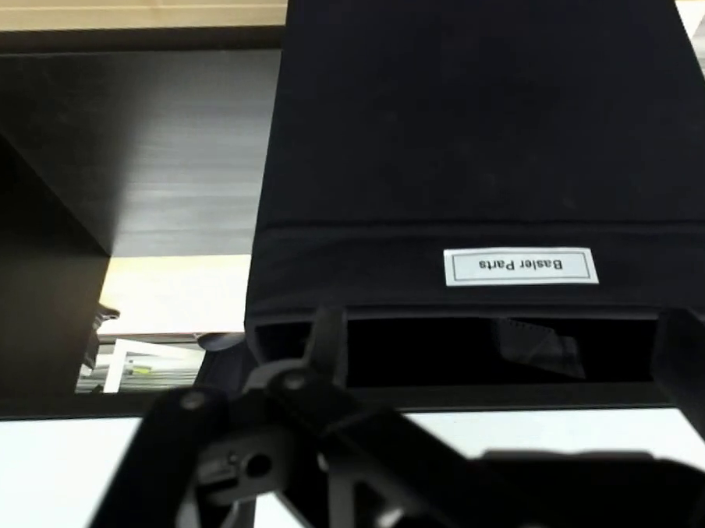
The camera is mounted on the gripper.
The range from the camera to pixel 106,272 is thirty-eight inches.
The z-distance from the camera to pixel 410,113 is sixteen inches.
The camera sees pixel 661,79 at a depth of sixteen inches.
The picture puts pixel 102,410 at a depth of sixteen inches.
